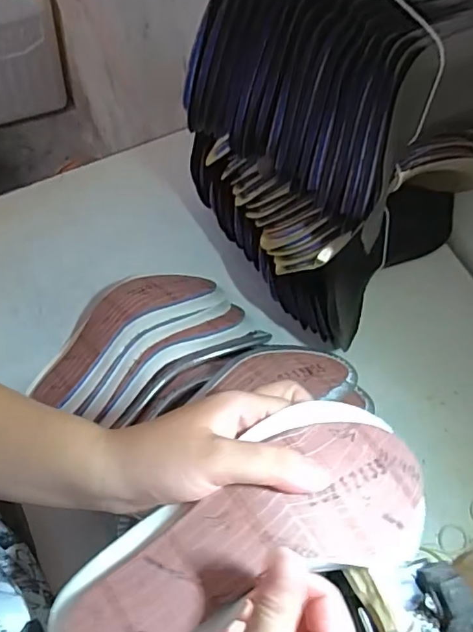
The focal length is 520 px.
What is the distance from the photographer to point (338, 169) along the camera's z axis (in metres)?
0.404

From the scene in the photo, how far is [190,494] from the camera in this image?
0.258 m

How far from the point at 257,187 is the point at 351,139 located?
4.35 inches

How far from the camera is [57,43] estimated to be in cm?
166.8

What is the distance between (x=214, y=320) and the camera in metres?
0.506

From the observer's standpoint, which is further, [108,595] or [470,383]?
[470,383]

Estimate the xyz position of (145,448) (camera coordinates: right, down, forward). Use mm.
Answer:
(-51, 74, 270)

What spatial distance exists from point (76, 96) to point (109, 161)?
1.214 metres

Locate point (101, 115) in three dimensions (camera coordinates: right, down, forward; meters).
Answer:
(-0.425, -0.561, 1.680)

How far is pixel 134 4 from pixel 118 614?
1237mm

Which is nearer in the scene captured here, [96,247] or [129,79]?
[96,247]

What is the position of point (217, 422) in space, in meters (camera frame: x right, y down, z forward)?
(-0.012, 0.061, 0.281)

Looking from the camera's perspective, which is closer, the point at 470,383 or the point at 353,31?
the point at 353,31

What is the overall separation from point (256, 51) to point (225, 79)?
0.96 inches

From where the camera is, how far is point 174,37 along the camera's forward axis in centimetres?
112.7

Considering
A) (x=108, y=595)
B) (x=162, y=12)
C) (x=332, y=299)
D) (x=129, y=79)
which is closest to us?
(x=108, y=595)

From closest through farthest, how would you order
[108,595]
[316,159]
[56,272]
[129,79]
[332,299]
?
[108,595] < [316,159] < [332,299] < [56,272] < [129,79]

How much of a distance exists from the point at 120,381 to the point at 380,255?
294 mm

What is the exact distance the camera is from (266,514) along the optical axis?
259 millimetres

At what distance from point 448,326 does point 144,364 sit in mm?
311

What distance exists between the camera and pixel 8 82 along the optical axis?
1.667 metres

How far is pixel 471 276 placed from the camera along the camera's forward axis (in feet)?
2.005

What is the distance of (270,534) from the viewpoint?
255 millimetres
